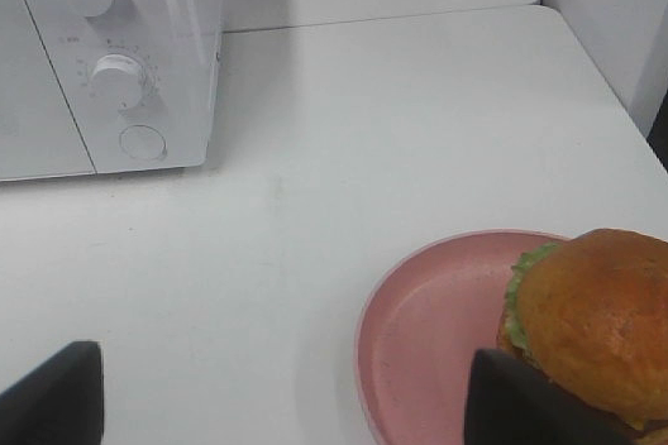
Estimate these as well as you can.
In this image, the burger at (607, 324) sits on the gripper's right.
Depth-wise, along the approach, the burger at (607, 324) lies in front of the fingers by 14.6 cm.
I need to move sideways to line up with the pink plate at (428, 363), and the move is 8.9 cm right.
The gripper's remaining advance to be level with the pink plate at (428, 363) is 23.0 cm.
